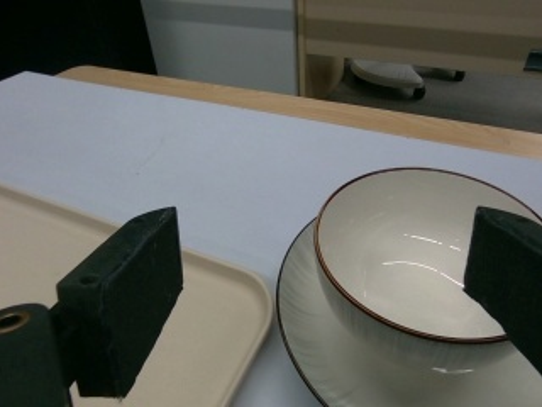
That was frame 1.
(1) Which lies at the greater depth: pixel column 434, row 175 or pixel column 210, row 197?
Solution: Pixel column 210, row 197
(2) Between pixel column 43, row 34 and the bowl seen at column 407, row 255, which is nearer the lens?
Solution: The bowl seen at column 407, row 255
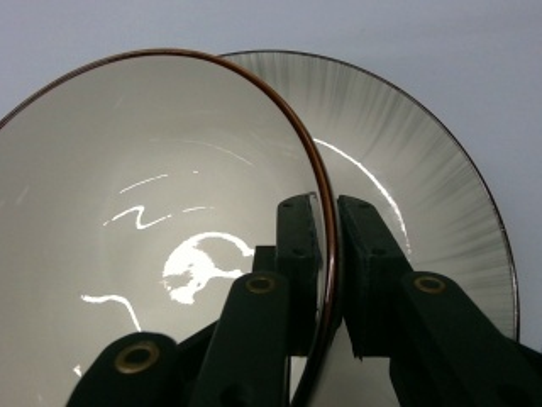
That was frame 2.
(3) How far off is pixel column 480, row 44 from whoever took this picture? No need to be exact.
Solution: Around 16 centimetres
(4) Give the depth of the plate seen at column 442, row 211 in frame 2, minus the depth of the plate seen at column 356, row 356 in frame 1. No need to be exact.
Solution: -7 centimetres
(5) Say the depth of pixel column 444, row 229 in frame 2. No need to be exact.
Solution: Around 12 centimetres
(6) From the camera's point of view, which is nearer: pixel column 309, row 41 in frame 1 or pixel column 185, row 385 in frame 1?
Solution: Pixel column 185, row 385 in frame 1
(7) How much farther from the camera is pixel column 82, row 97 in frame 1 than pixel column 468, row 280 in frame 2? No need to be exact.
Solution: 40 centimetres
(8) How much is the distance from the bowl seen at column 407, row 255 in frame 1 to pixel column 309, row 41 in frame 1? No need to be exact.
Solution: Around 133 centimetres
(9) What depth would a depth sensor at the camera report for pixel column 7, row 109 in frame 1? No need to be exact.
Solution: Around 50 centimetres
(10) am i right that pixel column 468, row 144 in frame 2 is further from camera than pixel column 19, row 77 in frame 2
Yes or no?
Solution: No
